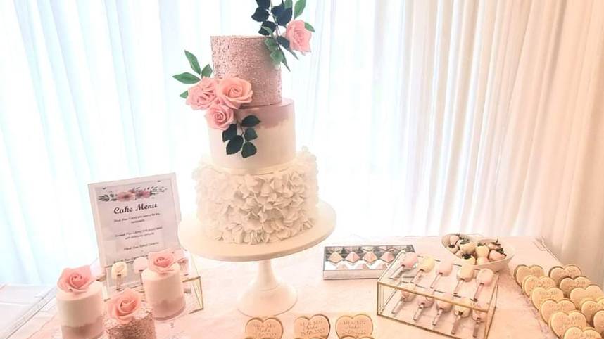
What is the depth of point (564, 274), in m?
1.260
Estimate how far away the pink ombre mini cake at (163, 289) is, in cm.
102.3
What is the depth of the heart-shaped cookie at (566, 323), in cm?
104.6
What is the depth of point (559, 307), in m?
1.104
